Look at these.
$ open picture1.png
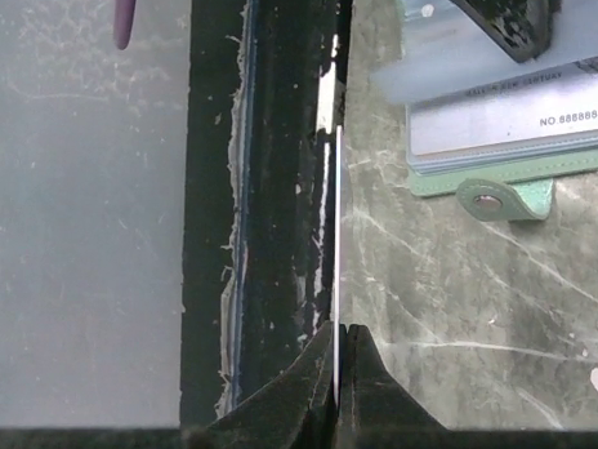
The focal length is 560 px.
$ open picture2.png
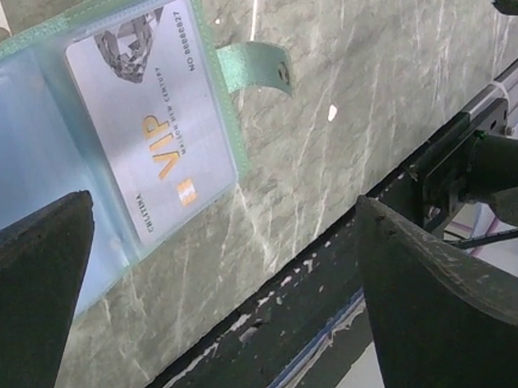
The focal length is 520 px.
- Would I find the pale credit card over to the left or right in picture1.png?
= right
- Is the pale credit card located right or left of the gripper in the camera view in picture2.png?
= left
